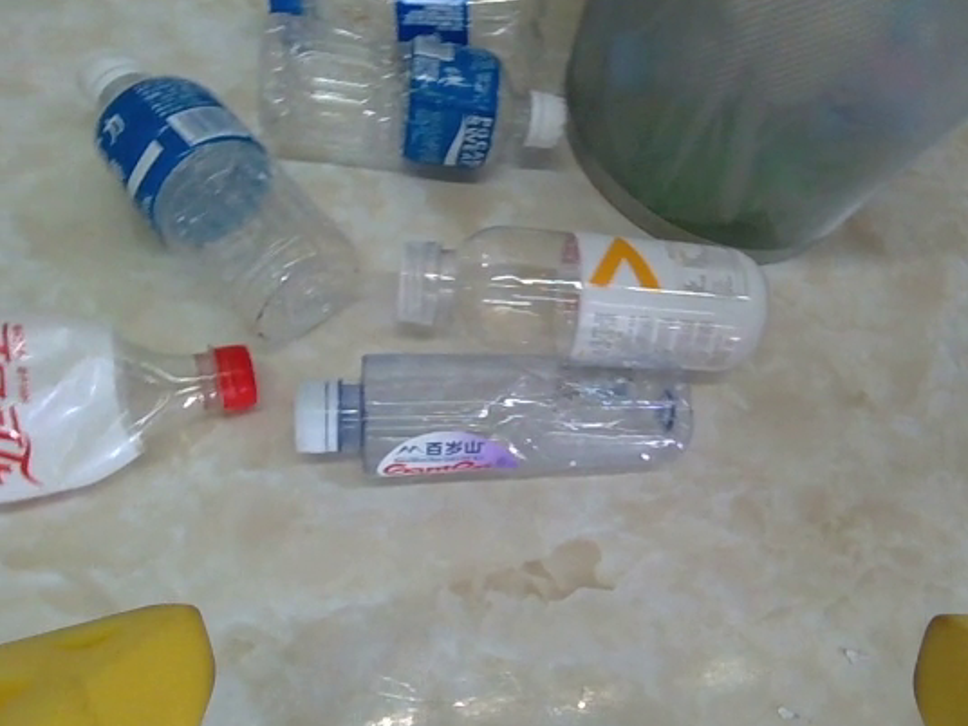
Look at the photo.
Q1. Please determine whether the white-labelled bottle seen at (607, 297) exceeds 10 cm in straight-line distance from the gripper's fingertips.
a) No b) Yes
A1. b

Q2. Which horizontal direction should the red-capped bottle seen at (83, 401) be moved so that it is in the centre of the image, not off to one side?
a) left b) right
A2. b

